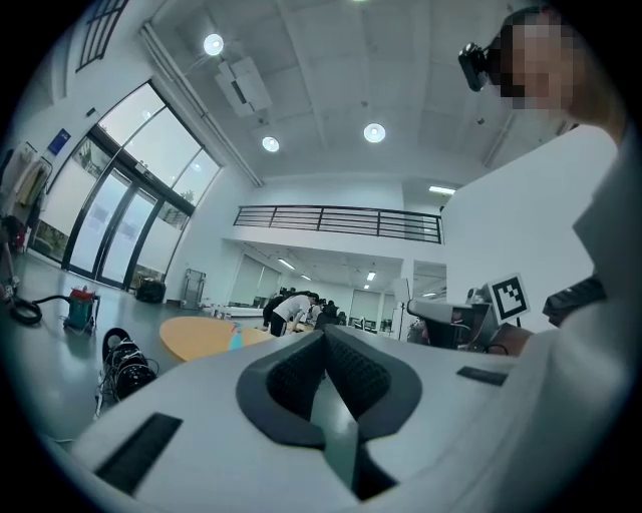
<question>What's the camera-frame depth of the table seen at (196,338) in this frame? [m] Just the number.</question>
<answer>0.69</answer>
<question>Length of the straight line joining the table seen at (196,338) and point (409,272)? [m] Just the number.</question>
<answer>3.20</answer>
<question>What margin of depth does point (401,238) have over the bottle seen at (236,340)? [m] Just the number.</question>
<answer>2.28</answer>
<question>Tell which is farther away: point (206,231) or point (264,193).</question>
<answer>point (264,193)</answer>
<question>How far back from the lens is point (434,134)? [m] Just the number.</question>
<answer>3.06</answer>
